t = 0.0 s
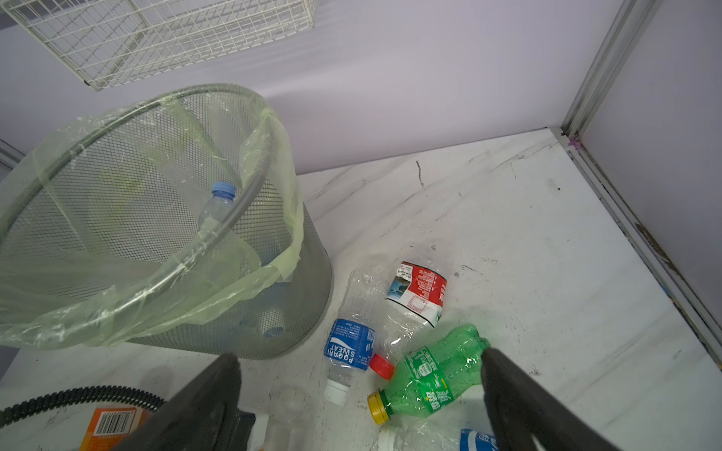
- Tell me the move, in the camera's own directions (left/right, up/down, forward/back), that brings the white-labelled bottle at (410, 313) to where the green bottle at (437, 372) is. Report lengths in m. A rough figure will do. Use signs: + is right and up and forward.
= +0.02, -0.04, -0.06
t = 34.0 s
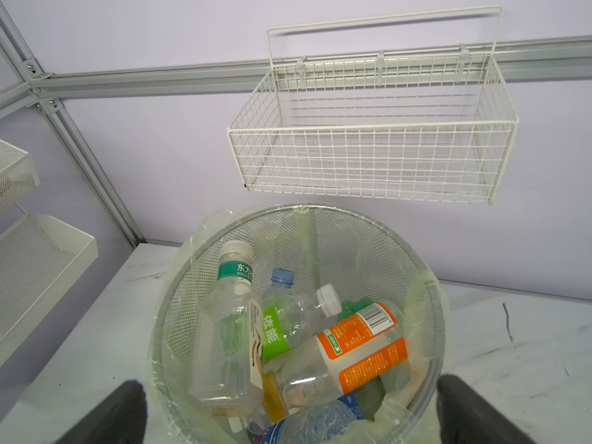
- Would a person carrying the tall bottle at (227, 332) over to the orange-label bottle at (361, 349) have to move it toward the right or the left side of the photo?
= right
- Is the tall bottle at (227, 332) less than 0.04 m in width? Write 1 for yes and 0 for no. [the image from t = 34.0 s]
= 0
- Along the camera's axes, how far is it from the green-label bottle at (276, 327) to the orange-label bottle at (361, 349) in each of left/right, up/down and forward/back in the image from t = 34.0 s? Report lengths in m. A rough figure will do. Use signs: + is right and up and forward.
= +0.08, -0.01, -0.04
